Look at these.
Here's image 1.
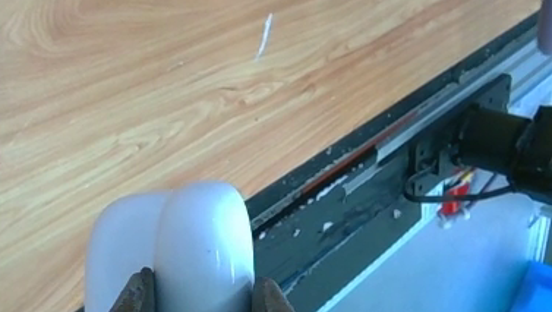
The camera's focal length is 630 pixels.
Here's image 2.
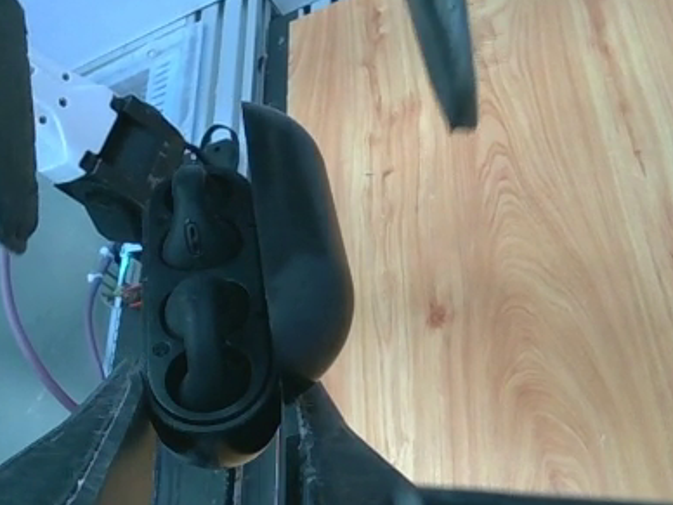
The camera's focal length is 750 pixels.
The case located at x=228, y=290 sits 4.8 inches from the camera.
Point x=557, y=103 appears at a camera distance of 21.2 inches.
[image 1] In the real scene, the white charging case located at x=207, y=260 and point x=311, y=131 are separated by 14.7 inches, point to point.
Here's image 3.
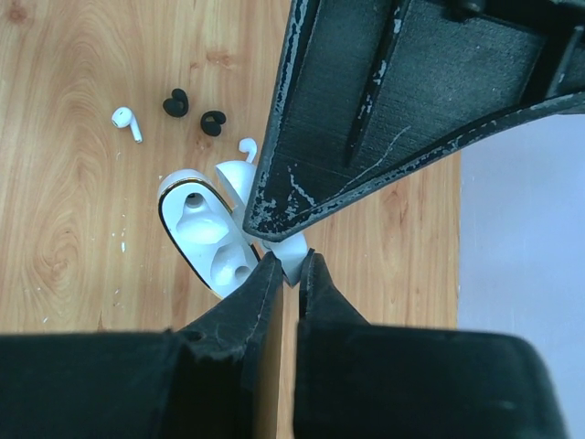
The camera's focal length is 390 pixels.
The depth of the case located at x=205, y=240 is 5.6 inches.
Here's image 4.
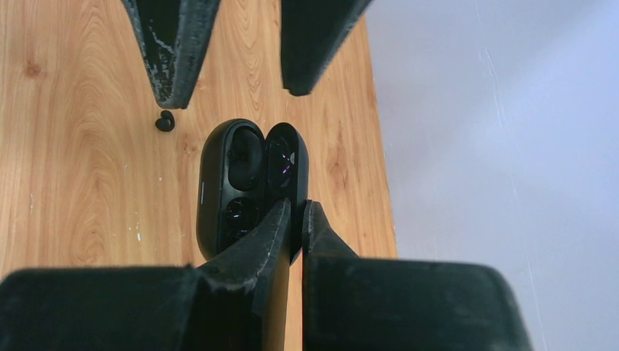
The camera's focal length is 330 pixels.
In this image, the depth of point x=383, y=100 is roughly 28.3 inches.
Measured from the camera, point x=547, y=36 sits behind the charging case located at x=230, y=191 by 14.1 inches.
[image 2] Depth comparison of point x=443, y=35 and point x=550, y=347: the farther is point x=550, y=347.
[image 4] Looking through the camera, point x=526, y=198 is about 20.3 inches away.
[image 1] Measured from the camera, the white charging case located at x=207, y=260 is 5.4 inches away.
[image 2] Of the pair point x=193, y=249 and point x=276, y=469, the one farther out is point x=276, y=469.
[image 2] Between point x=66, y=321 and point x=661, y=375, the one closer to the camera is point x=661, y=375.
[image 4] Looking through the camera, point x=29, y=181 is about 12.1 inches away.
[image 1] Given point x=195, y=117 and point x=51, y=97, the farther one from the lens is point x=195, y=117.
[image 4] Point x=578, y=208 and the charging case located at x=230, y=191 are 21.0 inches apart.
